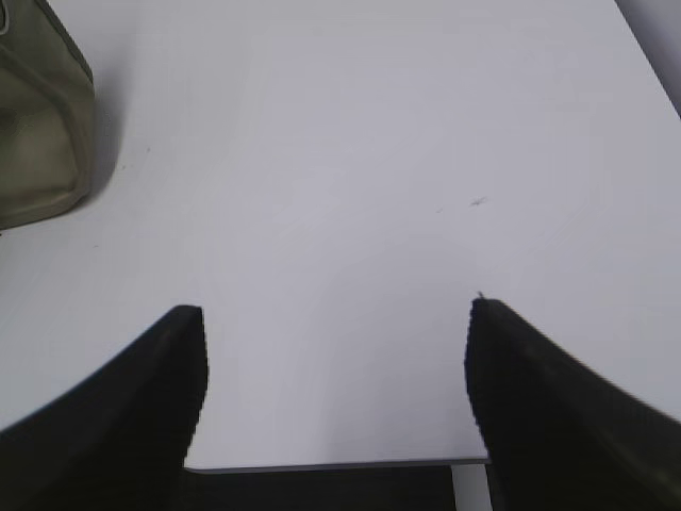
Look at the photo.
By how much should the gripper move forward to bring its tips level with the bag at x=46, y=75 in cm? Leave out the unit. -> 26.0
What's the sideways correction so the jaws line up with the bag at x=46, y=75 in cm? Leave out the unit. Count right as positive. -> -18.4
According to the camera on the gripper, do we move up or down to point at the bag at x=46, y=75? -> up
